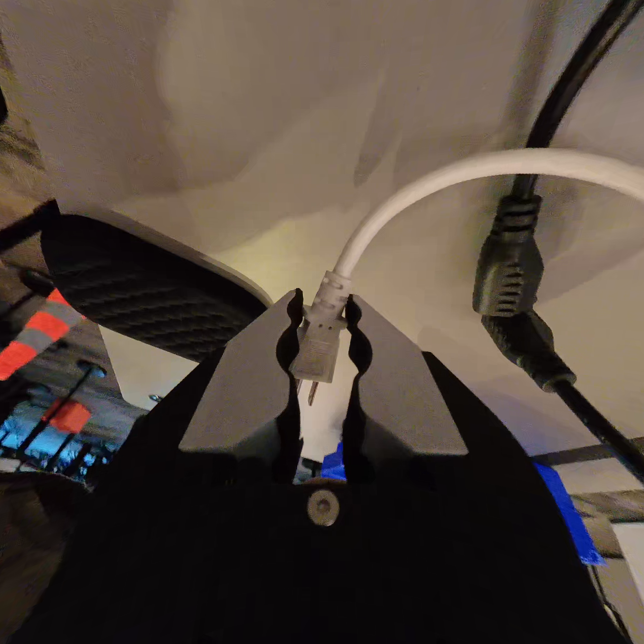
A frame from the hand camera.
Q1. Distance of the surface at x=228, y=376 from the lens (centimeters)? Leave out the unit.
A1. 8.3

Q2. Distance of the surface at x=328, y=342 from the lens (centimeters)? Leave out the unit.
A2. 12.5

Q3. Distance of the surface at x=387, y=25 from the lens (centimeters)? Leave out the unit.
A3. 10.4

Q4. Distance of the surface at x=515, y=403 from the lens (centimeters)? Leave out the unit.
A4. 28.2

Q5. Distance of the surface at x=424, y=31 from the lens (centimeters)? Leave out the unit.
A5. 10.4

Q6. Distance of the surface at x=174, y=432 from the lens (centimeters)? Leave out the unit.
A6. 6.6

